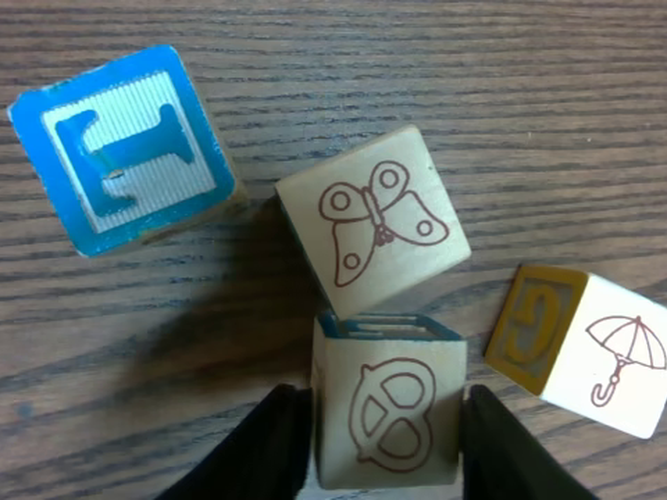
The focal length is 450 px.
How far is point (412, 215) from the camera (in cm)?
8.8
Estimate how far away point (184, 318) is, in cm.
10.9
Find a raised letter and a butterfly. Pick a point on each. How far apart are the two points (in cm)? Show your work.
Raised letter: at (120, 146), depth ≈ 7.8 cm
Butterfly: at (373, 228), depth ≈ 8.7 cm
Gap in the image plane ≈ 4.6 cm
Depth gap = 8.7 − 7.8 = 0.9 cm
Distance = √(gap in the image plane² + depth gap²) = √(4.6² + 0.9²) = 4.7 cm
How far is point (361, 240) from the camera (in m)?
0.087
